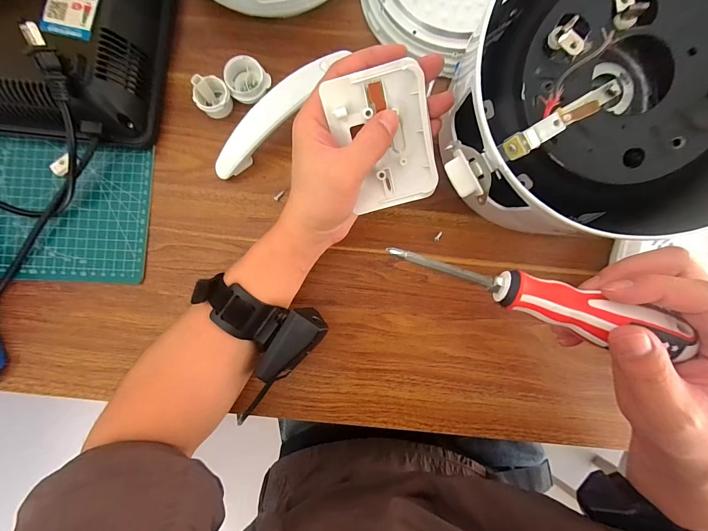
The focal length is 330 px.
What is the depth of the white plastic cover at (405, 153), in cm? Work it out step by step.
Edge pixels: (367, 69), (406, 202)
Real span: about 10.6 cm
Apparent span = sqrt((406 - 367)^2 + (202 - 69)^2) = 139 px
Distance from the camera = focal length * real span / apparent span = 330 * 10.6 / 139 = 25.2 cm
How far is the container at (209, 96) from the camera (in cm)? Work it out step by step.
Edge pixels: (213, 75), (213, 119)
Real span: about 4.4 cm
Apparent span = 119 - 75 = 44 px
Distance from the camera = focal length * real span / apparent span = 330 * 4.4 / 44 = 33.0 cm
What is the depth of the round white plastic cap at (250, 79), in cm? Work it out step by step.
Edge pixels: (228, 60), (261, 98)
Real span: about 5.1 cm
Apparent span = sqrt((261 - 228)^2 + (98 - 60)^2) = 50 px
Distance from the camera = focal length * real span / apparent span = 330 * 5.1 / 50 = 33.7 cm
